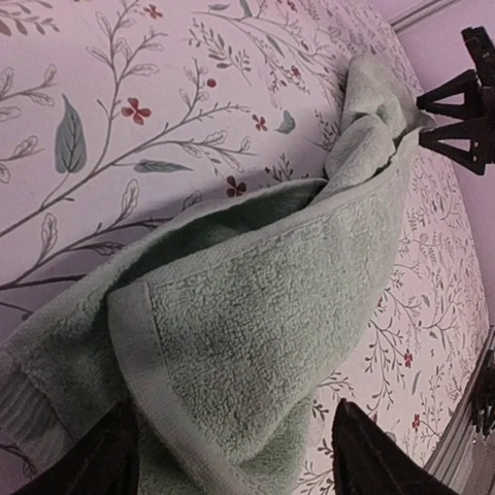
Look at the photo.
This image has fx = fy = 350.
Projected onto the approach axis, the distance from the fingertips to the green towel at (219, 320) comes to 3 centimeters.
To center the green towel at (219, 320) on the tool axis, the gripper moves 1 centimeter to the left and 1 centimeter up.
